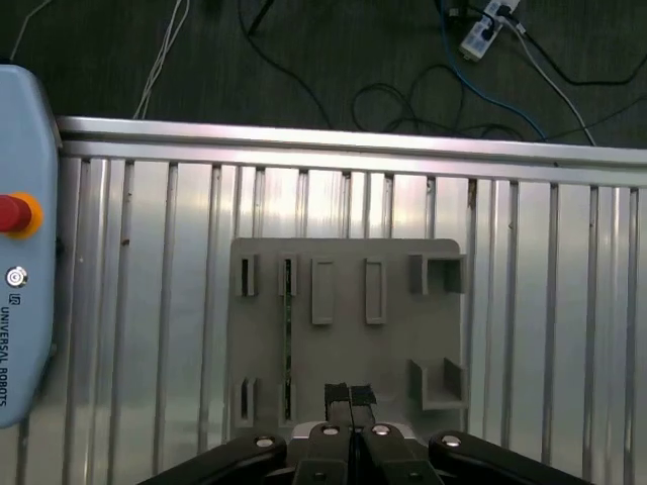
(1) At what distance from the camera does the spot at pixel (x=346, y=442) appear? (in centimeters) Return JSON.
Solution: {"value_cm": 10.4}
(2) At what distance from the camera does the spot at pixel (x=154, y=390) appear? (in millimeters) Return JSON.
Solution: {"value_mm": 358}
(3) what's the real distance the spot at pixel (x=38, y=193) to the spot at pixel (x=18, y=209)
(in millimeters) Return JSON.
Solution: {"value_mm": 23}
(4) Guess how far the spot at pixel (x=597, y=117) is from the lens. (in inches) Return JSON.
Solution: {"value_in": 49.2}
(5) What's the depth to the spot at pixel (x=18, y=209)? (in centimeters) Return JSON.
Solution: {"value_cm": 30.2}
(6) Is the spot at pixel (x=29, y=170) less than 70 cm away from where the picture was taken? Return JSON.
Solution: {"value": true}
